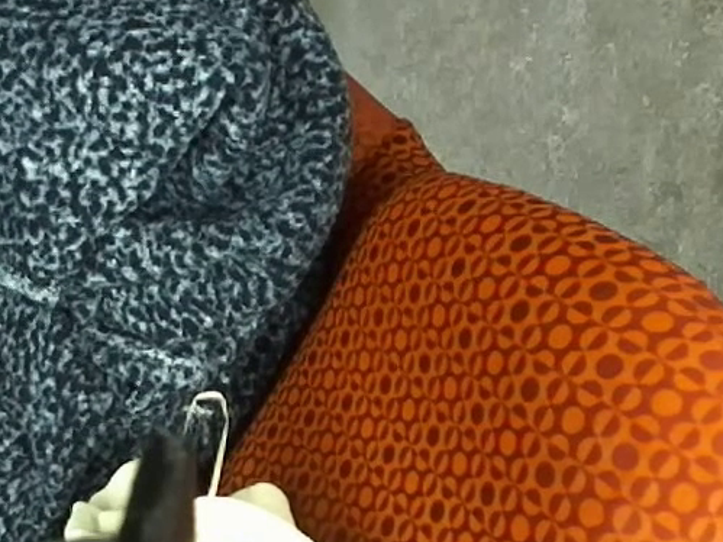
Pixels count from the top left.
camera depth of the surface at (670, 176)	148.9 centimeters.
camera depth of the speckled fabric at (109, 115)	67.0 centimeters.
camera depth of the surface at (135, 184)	68.1 centimeters.
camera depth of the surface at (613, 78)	143.1 centimeters.
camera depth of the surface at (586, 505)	48.9 centimeters.
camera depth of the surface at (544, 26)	139.0 centimeters.
